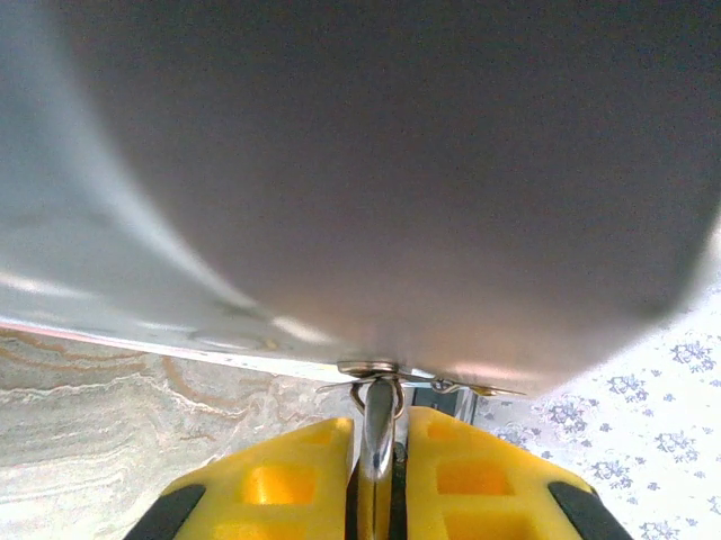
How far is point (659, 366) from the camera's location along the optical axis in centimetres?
56.9

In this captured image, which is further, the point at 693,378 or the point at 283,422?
the point at 693,378

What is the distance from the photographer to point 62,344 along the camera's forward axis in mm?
95

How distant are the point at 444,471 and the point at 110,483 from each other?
9.4 centimetres

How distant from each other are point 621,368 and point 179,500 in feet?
2.123

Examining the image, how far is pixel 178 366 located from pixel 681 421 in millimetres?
645

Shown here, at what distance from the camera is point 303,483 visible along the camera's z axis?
68 mm

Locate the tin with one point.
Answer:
(394,169)

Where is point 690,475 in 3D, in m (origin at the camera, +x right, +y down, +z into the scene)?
(0.404, 0.255, 0.545)

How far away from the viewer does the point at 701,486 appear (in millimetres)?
539

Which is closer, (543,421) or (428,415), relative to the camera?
(428,415)

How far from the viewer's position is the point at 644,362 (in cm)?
57.5

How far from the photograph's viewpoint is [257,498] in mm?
69

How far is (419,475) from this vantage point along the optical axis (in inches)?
2.58

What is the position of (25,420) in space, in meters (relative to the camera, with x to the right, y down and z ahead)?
(-0.071, 0.031, 0.091)

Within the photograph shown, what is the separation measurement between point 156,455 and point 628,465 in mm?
630

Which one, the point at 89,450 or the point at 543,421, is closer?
the point at 89,450

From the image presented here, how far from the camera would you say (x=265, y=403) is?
0.581 ft
